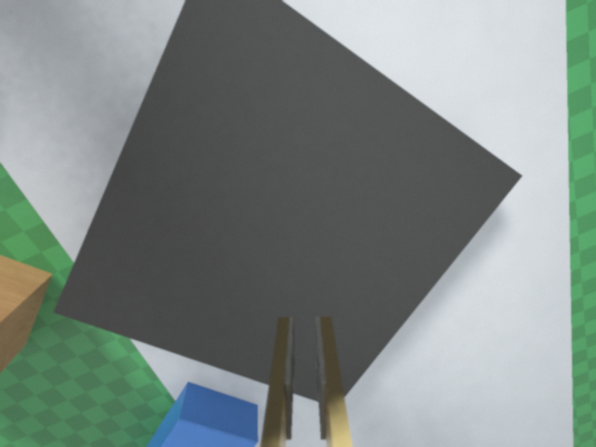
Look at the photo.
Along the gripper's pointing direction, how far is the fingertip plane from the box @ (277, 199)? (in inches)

2.1 inches

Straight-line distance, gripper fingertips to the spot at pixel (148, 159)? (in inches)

3.8 inches

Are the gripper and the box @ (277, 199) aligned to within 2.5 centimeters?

no

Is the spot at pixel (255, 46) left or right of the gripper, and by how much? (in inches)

left: 0.8 inches

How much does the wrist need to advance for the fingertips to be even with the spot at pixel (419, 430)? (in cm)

13.3 centimeters

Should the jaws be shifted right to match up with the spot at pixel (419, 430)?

yes

